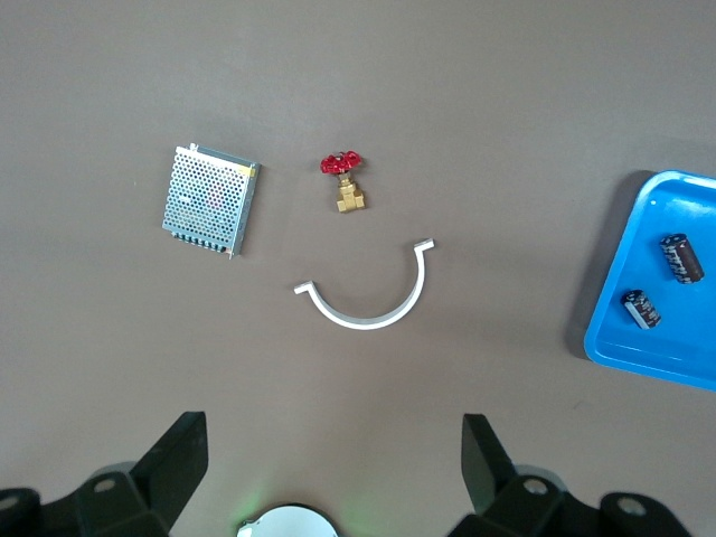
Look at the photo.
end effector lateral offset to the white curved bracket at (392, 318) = 5.1 centimeters to the right.
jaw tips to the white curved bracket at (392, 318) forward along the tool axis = 42.8 centimeters.
